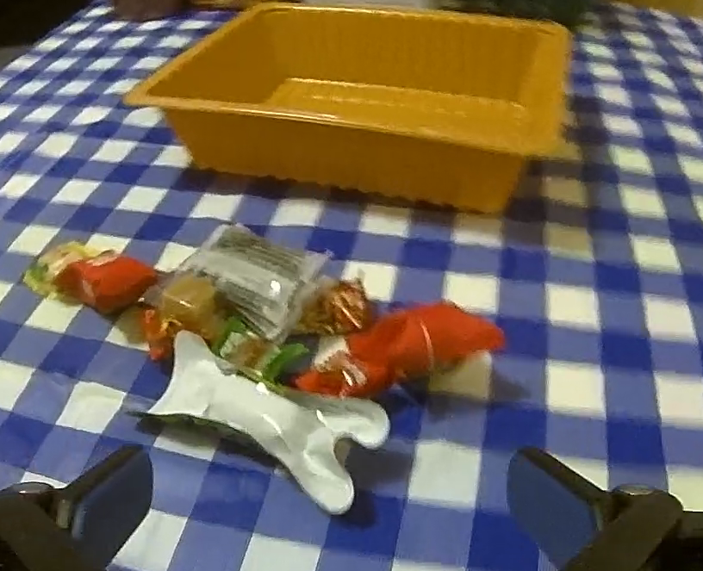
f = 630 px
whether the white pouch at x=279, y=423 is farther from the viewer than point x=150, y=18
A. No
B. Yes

A.

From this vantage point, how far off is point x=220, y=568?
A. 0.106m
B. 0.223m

B.

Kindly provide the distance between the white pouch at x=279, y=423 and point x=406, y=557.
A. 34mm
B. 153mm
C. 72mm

C.

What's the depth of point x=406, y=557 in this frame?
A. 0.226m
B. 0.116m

A.

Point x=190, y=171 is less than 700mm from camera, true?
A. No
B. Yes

B.

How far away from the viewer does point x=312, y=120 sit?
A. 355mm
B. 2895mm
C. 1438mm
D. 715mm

A.

